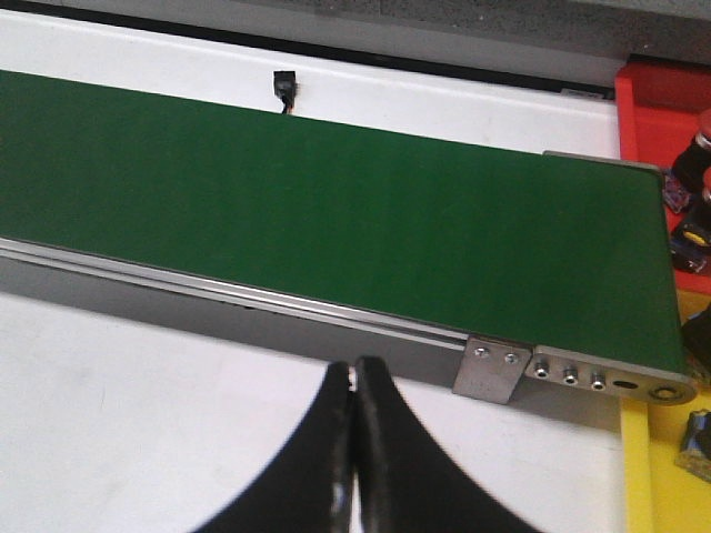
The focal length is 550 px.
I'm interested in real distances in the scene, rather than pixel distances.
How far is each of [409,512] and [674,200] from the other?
1.445 feet

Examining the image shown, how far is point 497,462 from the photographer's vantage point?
0.316m

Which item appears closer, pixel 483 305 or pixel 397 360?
pixel 483 305

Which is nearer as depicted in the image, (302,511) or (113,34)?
(302,511)

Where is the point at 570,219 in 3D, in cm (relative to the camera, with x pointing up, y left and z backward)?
(2.1, -13.4, -33.8)

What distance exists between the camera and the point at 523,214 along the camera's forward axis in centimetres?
34.1

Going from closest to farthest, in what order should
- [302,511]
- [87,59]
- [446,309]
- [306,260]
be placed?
1. [302,511]
2. [446,309]
3. [306,260]
4. [87,59]

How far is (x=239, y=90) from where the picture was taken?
1.740 feet

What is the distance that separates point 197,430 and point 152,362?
0.057 metres

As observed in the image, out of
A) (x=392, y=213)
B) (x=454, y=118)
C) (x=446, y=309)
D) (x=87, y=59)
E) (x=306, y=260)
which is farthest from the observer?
(x=87, y=59)

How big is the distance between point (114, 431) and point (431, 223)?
0.228 meters

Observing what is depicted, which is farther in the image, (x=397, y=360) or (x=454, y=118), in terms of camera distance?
(x=454, y=118)

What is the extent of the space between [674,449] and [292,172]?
28.3cm

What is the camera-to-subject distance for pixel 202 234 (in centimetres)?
33.1

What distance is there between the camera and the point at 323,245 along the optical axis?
0.326m

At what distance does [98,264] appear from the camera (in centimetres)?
32.3

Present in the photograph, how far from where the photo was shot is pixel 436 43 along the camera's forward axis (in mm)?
528

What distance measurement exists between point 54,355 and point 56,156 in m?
0.134

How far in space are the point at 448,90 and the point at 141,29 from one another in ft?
1.111

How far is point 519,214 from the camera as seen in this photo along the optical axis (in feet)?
1.119

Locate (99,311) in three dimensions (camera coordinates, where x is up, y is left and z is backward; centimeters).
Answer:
(-4.0, 17.3, -37.7)

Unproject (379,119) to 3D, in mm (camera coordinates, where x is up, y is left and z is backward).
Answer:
(123, -25, -503)

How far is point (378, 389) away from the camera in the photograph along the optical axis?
9.8cm
